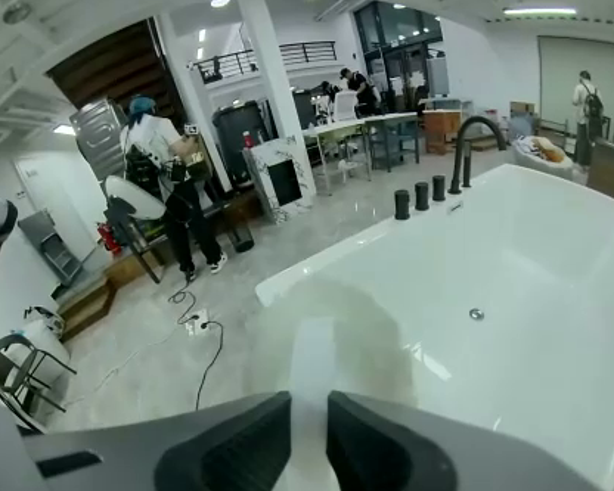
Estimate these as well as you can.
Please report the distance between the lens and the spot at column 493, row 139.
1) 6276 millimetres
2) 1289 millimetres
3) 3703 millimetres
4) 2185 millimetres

3

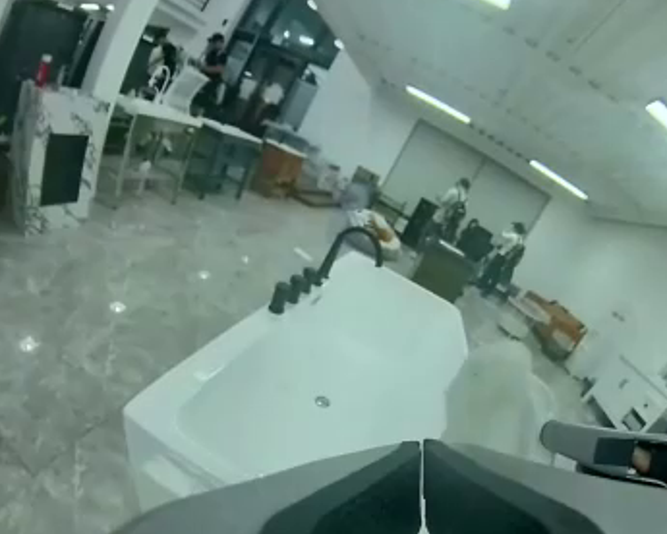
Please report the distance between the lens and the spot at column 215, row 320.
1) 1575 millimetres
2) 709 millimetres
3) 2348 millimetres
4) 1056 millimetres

1

